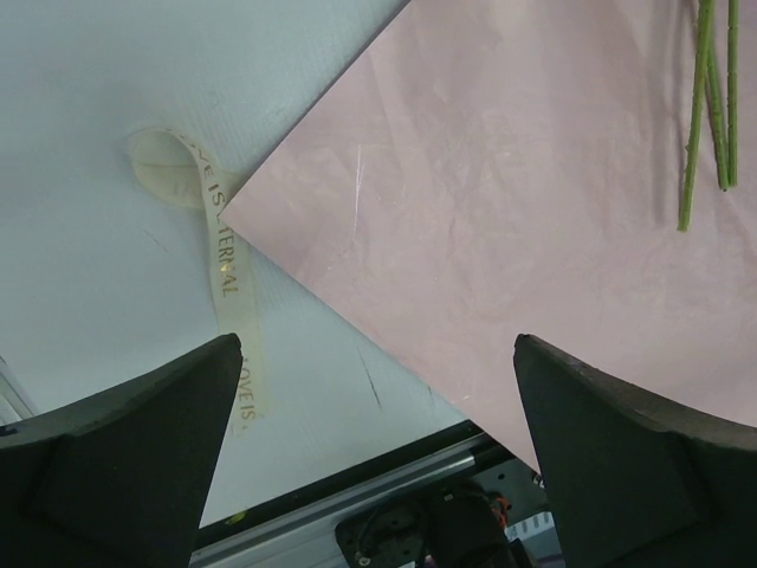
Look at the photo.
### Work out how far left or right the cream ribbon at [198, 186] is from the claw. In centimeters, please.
left by 10.4

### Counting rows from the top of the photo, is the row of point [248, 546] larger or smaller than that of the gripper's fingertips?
larger

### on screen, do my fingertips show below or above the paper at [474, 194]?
below

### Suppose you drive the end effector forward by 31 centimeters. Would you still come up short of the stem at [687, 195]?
no

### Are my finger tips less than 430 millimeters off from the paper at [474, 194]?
yes

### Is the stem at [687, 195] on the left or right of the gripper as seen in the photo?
right

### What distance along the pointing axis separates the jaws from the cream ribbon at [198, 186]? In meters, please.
0.133

